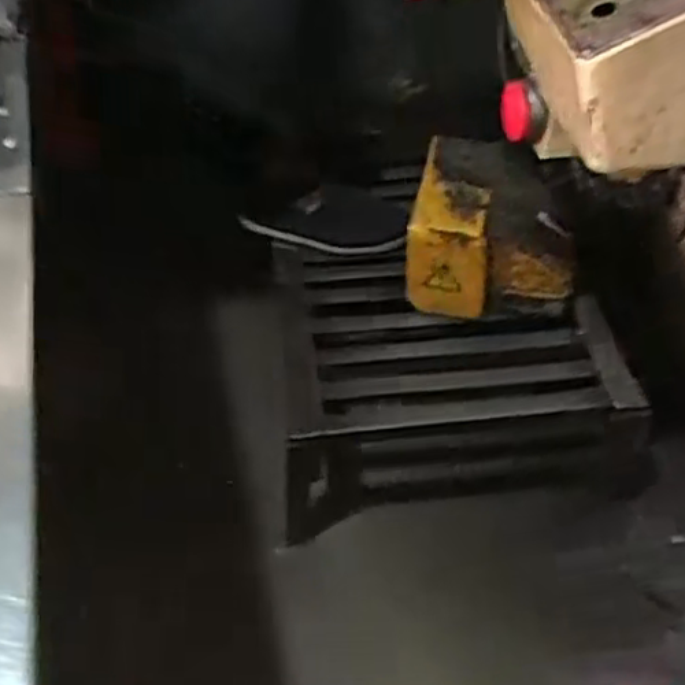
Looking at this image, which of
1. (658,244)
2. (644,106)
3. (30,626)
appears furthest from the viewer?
(658,244)

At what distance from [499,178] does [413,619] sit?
673 mm

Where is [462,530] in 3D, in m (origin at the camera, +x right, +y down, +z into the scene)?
(0.182, 0.285, 1.348)

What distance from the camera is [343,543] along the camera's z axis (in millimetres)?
1331

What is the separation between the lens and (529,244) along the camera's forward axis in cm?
120.6

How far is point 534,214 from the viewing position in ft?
3.953

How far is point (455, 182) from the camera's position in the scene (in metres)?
1.175

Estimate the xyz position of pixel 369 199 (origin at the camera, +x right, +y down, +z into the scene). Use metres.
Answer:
(0.042, -0.227, 1.388)

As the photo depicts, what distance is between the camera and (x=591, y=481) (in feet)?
4.561

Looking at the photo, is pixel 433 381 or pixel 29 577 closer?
pixel 29 577

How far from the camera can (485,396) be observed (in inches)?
45.64

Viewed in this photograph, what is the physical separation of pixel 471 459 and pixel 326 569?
0.898 ft

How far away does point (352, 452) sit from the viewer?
1301 mm

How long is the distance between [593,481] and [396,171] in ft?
1.958

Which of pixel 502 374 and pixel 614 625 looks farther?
pixel 614 625

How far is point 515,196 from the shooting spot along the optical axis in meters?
1.216

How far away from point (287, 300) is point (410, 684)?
2.010ft

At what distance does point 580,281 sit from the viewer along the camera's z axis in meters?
1.290

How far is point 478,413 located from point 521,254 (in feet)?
0.742

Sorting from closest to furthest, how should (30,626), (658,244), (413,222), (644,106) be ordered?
(30,626) → (644,106) → (413,222) → (658,244)

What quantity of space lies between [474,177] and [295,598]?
670 millimetres

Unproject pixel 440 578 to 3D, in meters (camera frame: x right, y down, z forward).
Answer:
(0.149, 0.359, 1.353)

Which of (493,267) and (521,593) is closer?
(493,267)
